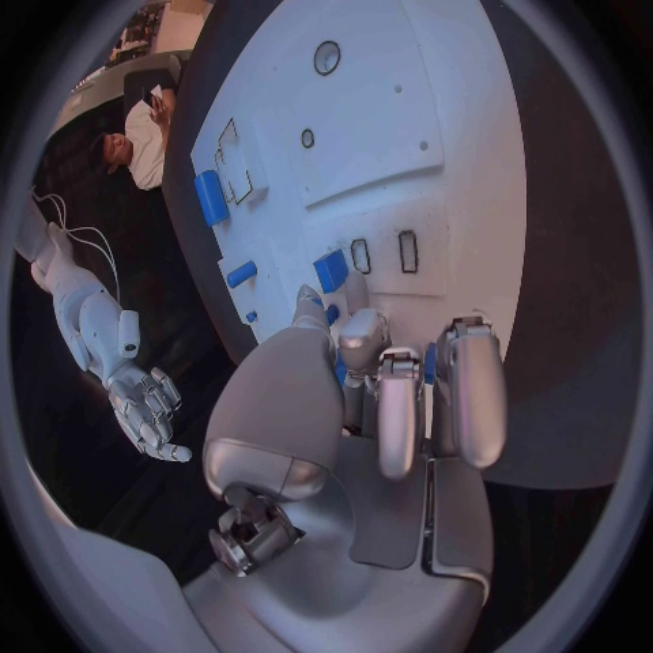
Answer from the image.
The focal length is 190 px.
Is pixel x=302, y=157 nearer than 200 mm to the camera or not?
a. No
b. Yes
b. Yes
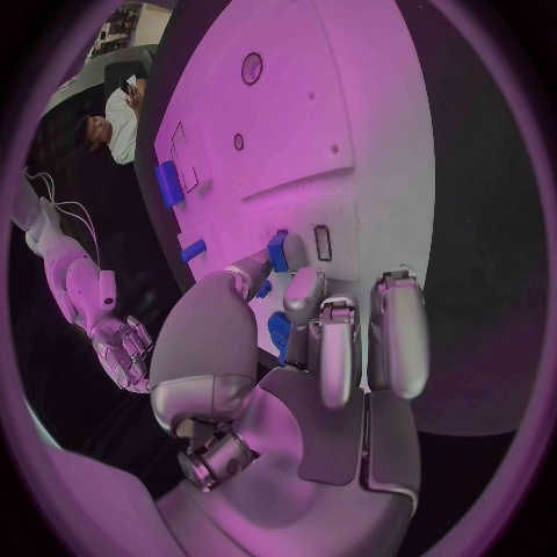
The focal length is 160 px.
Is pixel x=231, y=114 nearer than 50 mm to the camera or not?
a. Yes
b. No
b. No
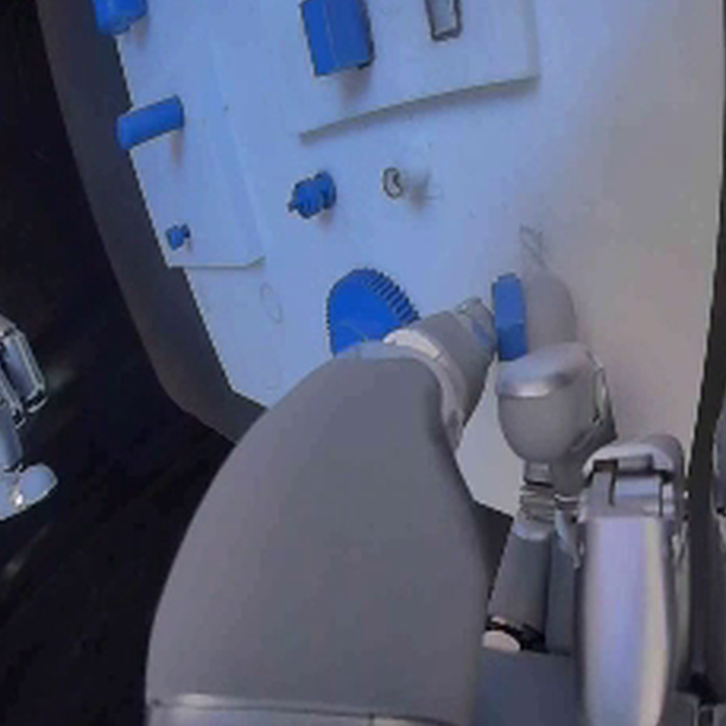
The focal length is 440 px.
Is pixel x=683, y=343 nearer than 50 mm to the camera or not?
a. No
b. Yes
a. No
